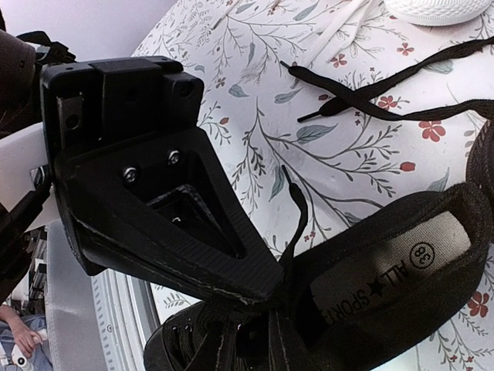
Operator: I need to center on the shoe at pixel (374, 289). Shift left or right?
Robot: right
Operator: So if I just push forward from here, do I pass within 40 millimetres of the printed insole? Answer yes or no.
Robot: No.
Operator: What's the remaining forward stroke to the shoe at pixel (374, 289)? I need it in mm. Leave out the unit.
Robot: 19
